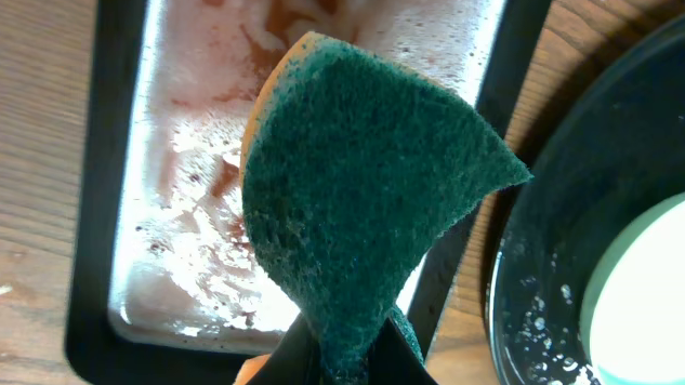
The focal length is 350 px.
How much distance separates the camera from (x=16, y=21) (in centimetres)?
16.5

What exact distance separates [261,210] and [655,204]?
28.9 cm

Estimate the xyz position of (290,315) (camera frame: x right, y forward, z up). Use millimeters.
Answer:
(-32, 217, -76)

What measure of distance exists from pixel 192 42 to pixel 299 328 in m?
0.155

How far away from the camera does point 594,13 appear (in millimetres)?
208

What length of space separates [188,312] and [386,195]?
0.184m

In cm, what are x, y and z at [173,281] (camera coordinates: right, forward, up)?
(-9.6, 20.0, -5.1)

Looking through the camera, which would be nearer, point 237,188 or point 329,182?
point 329,182

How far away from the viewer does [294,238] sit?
2.72 inches

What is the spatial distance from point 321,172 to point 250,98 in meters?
0.131

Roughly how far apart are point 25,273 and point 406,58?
0.794 ft

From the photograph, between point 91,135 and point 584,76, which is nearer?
point 91,135

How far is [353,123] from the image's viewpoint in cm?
6.6

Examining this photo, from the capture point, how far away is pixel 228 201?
193mm

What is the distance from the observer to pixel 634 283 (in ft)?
0.833

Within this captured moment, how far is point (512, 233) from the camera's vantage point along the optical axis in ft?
0.704

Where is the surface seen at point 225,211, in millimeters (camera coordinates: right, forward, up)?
(-65, 194, -10)

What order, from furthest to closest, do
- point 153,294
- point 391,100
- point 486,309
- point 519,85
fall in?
point 486,309 → point 153,294 → point 519,85 → point 391,100

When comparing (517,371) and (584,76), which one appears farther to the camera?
(517,371)

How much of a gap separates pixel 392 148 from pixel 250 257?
15.7 centimetres

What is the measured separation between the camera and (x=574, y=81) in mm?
218

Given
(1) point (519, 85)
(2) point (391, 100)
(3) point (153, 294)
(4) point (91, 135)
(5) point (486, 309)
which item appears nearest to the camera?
(2) point (391, 100)

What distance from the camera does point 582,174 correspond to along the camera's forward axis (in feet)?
0.735
